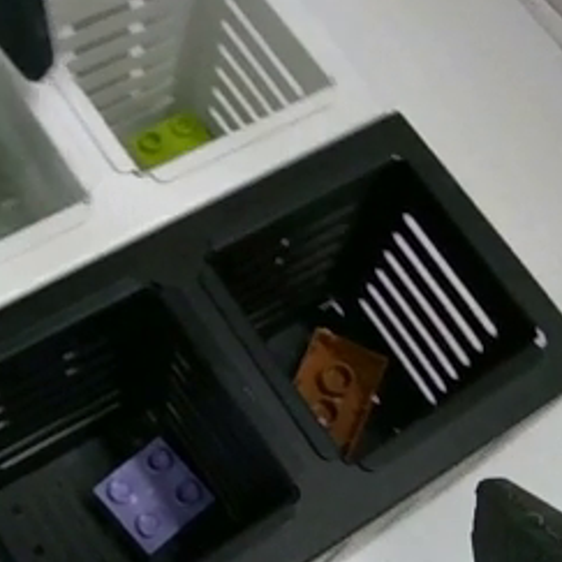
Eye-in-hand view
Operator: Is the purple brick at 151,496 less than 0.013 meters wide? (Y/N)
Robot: N
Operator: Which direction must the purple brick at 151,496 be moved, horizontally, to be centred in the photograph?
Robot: right
